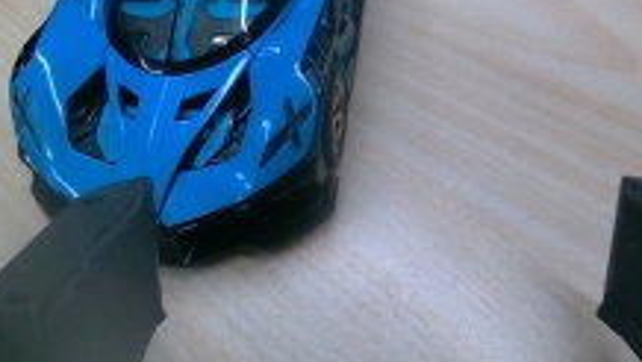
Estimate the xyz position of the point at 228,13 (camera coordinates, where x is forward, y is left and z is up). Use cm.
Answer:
(12.8, 1.9, 3.4)

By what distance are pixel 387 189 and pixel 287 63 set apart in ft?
0.11

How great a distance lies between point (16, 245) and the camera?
0.14 m

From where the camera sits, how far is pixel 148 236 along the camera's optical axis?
8.7 centimetres

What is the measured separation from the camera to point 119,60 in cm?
12.8

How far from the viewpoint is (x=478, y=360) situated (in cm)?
11.2

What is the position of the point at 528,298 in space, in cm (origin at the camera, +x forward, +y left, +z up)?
(11.7, -3.8, -2.2)

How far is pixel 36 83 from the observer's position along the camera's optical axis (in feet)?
0.42

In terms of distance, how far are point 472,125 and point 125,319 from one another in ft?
0.28

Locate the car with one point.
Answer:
(204, 45)

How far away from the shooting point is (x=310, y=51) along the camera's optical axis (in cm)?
12.2

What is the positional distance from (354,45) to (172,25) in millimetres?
41

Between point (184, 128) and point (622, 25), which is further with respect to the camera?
point (622, 25)

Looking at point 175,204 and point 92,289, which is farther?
point 175,204

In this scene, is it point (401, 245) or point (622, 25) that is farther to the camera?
point (622, 25)

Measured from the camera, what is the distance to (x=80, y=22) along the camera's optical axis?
0.438 feet

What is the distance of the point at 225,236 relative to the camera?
11.9 centimetres
